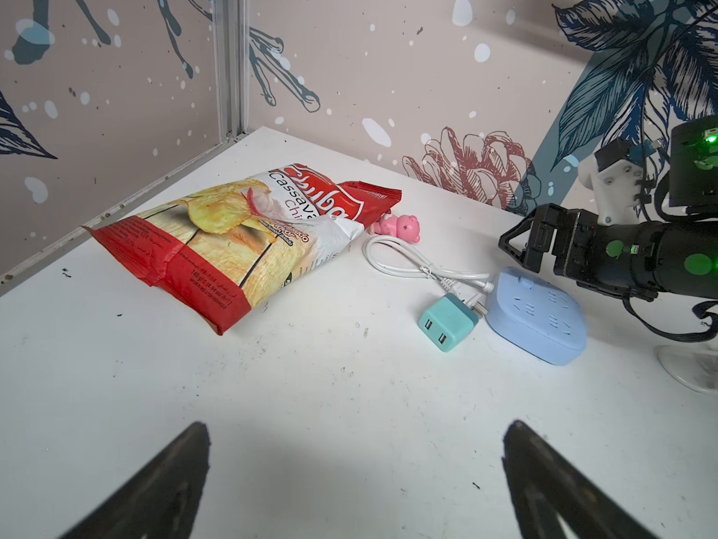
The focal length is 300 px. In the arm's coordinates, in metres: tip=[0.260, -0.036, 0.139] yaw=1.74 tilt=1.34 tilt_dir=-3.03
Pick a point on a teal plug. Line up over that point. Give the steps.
Teal plug: at (447, 321)
Spot straight below the gripper: (297, 536)
Offset right in the picture ≈ 0.122 m
Offset up in the picture ≈ 0.150 m
Picture right, in the arm's axes = (cos(yaw), sin(yaw)) = (cos(1.74), sin(1.74)) = (-0.168, 0.986)
Picture up, in the arm's axes = (-sin(yaw), cos(yaw)) = (-0.986, -0.168)
Move = offset right · picture right + offset up · picture up = 0.122 · (-0.168, 0.986) + 0.150 · (-0.986, -0.168) = (-0.168, 0.095) m
Target = tip + move = (0.260, -0.036) + (-0.168, 0.095) = (0.092, 0.059) m
Length of the move = √((-0.168)² + 0.095²) = 0.193 m
Lined up already (within 0.02 m)? 0.193 ≥ 0.02, so no
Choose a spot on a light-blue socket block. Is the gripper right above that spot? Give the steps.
Light-blue socket block: at (536, 319)
Spot straight below the gripper: (297, 536)
Offset right in the picture ≈ 0.224 m
Offset up in the picture ≈ 0.165 m
Picture right, in the arm's axes = (cos(yaw), sin(yaw)) = (cos(1.74), sin(1.74)) = (-0.168, 0.986)
Picture up, in the arm's axes = (-sin(yaw), cos(yaw)) = (-0.986, -0.168)
Move = offset right · picture right + offset up · picture up = 0.224 · (-0.168, 0.986) + 0.165 · (-0.986, -0.168) = (-0.200, 0.193) m
Target = tip + move = (0.260, -0.036) + (-0.200, 0.193) = (0.060, 0.157) m
Length of the move = √((-0.200)² + 0.193²) = 0.278 m
Lined up (within 0.02 m)? 0.278 ≥ 0.02, so no
